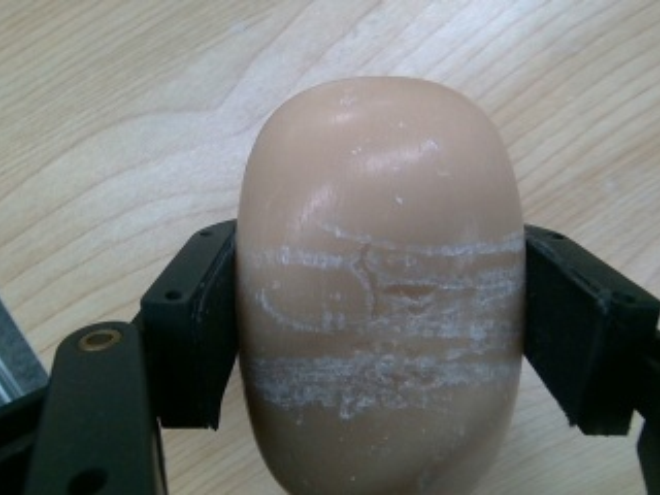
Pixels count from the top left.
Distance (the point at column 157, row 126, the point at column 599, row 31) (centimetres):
13
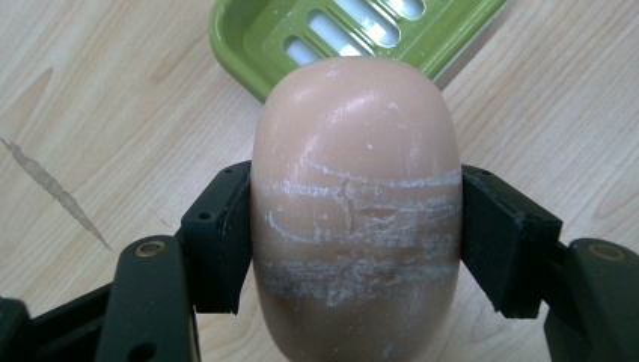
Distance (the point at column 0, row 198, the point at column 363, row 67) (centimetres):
24
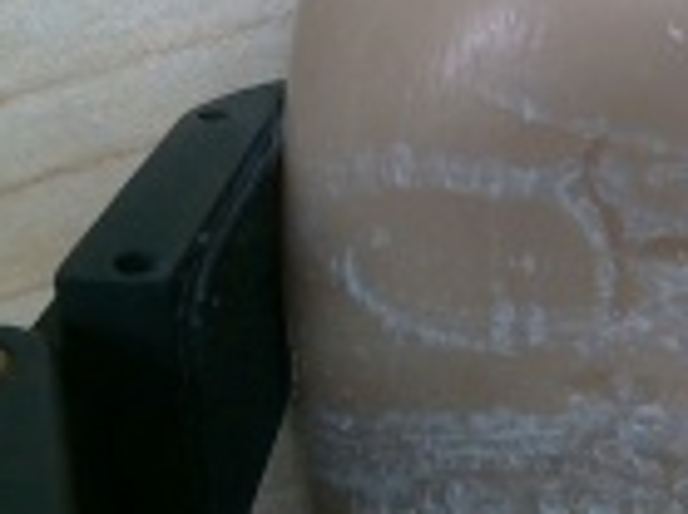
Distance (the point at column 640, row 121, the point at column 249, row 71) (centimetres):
5
